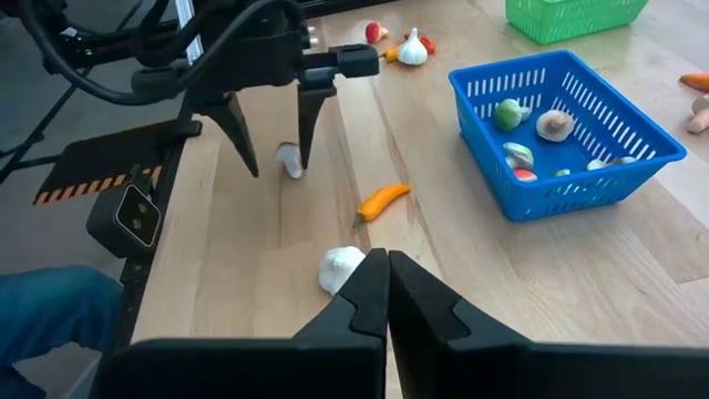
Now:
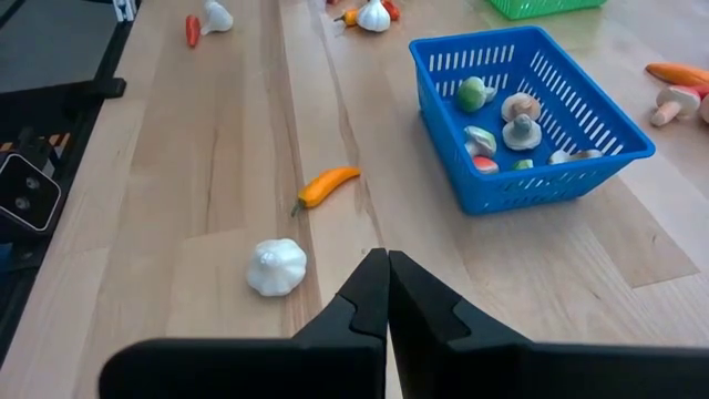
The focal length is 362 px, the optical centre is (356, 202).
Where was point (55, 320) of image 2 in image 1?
[164, 319]
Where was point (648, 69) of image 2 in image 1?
[682, 80]
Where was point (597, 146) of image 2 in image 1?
[631, 154]
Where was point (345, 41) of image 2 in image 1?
[387, 75]
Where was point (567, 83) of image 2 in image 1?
[598, 99]
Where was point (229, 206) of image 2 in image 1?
[298, 222]
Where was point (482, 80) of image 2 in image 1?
[517, 101]
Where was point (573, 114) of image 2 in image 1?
[606, 126]
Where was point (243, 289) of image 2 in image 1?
[316, 292]
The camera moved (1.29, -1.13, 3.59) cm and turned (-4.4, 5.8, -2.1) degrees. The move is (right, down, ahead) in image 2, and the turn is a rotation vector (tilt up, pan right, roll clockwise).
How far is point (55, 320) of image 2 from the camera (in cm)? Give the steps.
Match in image 1: (164, 319)
Lens distortion: small
Corrected for the turn = (164, 319) rotated by (4.4, -5.8, 2.1) degrees = (115, 287)
Shift in x = 115 − 55 = 60 px
Pixels from centre = 115 − 356 = -241 px
Depth = (focal length × move right − pixels from centre × move ahead) ÷ shift = (362 × 1.29 − (-241) × 3.59) ÷ 60 = (466.98 − (-865.19)) ÷ 60 = 1332.17 ÷ 60 = 22.2 cm
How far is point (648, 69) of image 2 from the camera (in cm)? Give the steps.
Match in image 1: (682, 80)
Lens distortion: small
Corrected for the turn = (682, 80) rotated by (4.4, -5.8, 2.1) degrees = (633, 70)
Shift in x = 633 − 648 = -15 px
Pixels from centre = 633 − 356 = 277 px
Depth = (focal length × move right − pixels from centre × move ahead) ÷ shift = (362 × 1.29 − 277 × 3.59) ÷ (-15) = (466.98 − 994.43) ÷ (-15) = -527.45 ÷ (-15) = 35.2 cm
